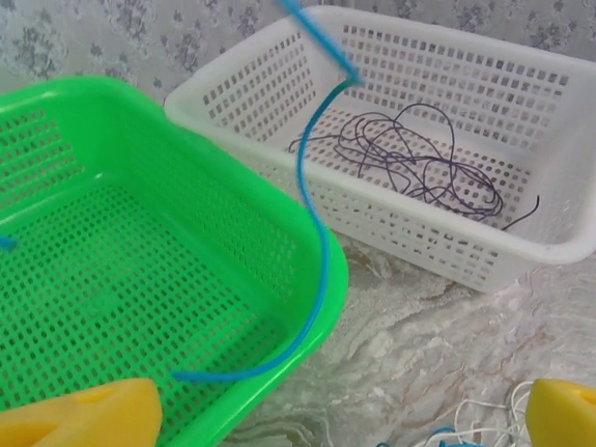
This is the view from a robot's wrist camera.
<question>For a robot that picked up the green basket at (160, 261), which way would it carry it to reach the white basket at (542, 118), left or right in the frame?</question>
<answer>right</answer>
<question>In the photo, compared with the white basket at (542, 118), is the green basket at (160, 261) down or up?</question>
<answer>down</answer>
